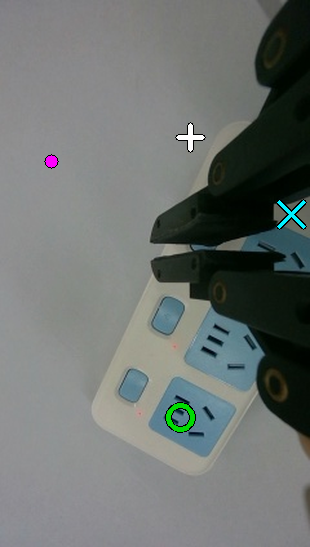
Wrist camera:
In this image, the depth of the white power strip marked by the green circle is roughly 14.3 cm.
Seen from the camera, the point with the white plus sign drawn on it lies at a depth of 15.0 cm.
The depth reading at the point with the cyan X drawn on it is 12.0 cm.
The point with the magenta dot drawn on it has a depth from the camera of 16.6 cm.
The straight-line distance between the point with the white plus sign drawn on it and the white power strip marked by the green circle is 14.7 cm.
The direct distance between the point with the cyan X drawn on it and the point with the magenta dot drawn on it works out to 13.6 cm.
